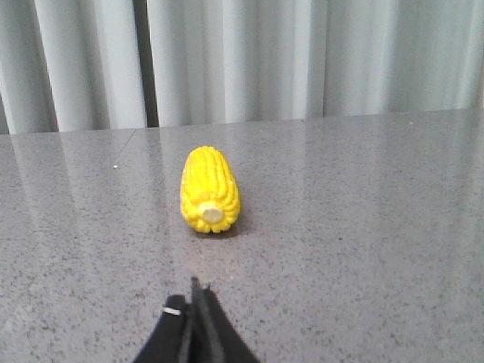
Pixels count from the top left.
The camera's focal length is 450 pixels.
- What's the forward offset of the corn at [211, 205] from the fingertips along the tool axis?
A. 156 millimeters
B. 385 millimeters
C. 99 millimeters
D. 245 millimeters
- D
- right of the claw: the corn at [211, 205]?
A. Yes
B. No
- A
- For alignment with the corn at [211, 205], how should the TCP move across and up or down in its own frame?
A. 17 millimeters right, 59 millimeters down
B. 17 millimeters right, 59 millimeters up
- A
